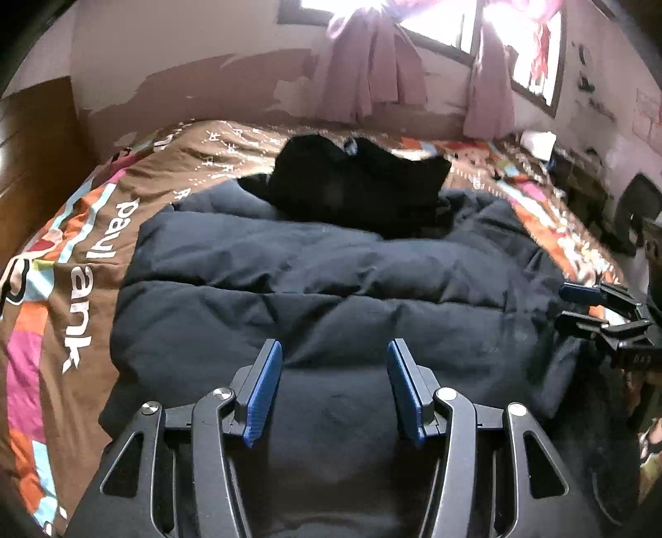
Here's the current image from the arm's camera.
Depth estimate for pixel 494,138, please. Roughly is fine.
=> Close to 37 inches.
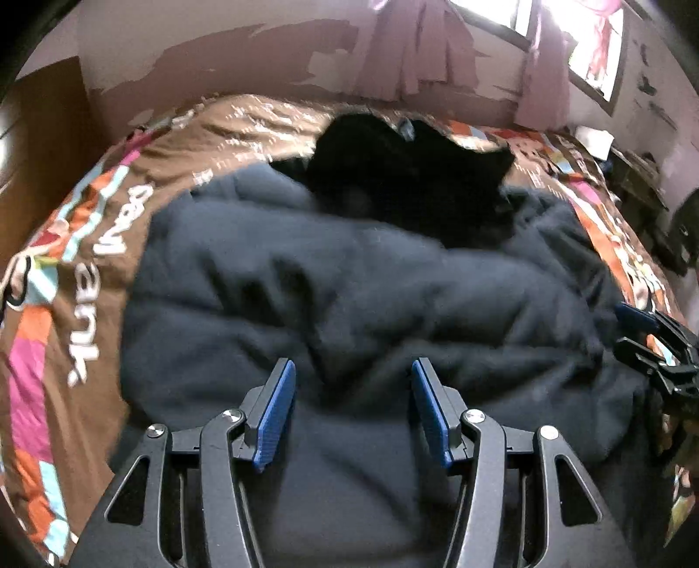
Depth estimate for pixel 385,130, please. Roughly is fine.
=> Close to 8 inches.
